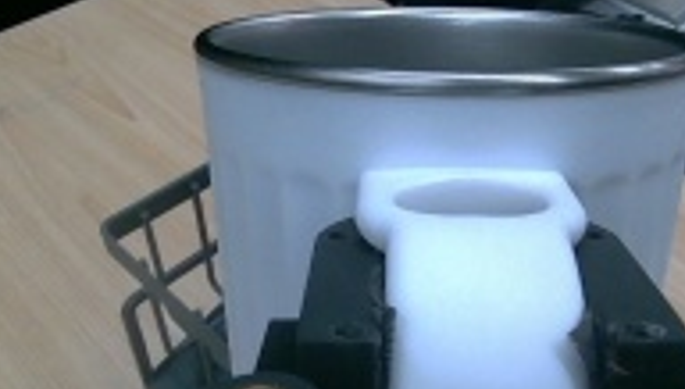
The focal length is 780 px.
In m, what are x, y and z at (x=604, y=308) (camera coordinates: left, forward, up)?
(-0.027, 0.077, -0.012)

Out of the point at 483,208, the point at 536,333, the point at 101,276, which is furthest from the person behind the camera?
the point at 101,276

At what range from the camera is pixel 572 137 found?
0.103 m

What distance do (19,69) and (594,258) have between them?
0.458 m

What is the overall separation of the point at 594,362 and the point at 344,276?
0.095 feet

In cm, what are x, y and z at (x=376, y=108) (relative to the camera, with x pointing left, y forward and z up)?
(-0.5, 10.0, 1.1)

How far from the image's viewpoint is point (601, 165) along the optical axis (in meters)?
0.110

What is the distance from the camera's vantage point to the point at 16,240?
38.6 centimetres

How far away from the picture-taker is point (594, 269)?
8.6cm

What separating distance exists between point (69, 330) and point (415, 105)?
291mm

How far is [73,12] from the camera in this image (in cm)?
52.5

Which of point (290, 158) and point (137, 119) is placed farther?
point (137, 119)

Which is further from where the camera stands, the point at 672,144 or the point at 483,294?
the point at 672,144

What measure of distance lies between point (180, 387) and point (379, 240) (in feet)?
0.796

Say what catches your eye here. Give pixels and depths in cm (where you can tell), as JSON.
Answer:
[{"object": "basket", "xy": [165, 287]}, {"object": "mug", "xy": [447, 144], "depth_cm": 10.2}]

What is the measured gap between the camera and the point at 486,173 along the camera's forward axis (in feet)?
0.342

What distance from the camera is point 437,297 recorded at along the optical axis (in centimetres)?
8.0

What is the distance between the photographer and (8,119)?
0.450 m
